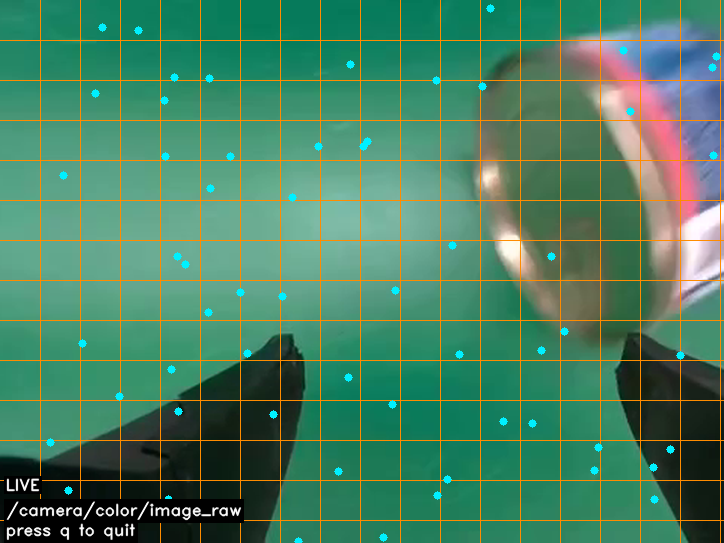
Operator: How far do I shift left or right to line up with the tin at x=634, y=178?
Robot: About 3.9 cm right, I think.
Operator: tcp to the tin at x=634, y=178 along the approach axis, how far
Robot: Roughly 1.3 cm.
